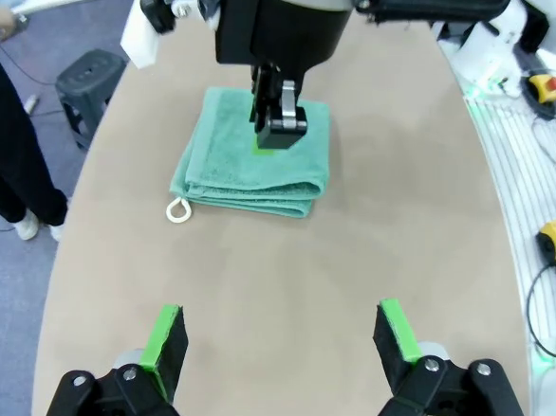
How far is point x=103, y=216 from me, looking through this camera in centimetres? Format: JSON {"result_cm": 39.1}
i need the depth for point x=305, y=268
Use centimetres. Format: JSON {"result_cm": 37.4}
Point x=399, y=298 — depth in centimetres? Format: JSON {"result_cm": 36.2}
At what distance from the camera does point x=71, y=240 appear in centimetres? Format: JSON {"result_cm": 37.3}
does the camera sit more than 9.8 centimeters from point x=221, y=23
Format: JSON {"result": true}
